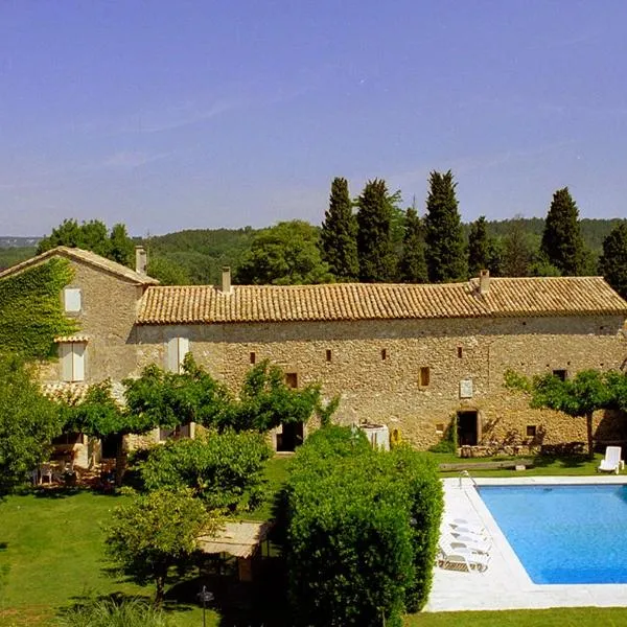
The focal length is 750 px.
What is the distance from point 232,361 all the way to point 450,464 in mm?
9297

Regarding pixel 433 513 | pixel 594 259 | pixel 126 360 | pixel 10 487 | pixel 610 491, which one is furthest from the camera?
pixel 594 259

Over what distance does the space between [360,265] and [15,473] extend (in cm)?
3565

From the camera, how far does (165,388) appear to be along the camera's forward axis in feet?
84.4

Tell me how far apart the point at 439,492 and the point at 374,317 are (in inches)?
527

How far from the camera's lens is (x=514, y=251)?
2606 inches

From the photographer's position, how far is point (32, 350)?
28.9m

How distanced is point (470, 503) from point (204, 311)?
1257 centimetres

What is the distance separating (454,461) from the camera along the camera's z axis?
29016 millimetres

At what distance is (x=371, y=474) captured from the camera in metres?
16.5

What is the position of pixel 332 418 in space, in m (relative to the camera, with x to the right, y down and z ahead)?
(0.78, 4.22, 30.28)

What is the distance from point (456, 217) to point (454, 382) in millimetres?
24438

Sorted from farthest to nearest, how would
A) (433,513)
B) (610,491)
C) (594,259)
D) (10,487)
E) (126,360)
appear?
(594,259)
(126,360)
(610,491)
(10,487)
(433,513)

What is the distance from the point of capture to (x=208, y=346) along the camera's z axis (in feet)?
97.2

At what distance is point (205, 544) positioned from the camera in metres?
16.7

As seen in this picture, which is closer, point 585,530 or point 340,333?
point 585,530

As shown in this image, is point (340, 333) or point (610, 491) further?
point (340, 333)

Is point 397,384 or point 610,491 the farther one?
point 397,384

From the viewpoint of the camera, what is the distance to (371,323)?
29.9 metres

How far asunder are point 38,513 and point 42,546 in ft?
10.2

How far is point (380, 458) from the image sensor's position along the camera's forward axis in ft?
57.9

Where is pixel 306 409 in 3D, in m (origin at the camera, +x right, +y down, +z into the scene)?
(-0.24, 3.39, 26.69)

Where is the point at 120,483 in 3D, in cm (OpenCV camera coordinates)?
(-666, 586, 2600)
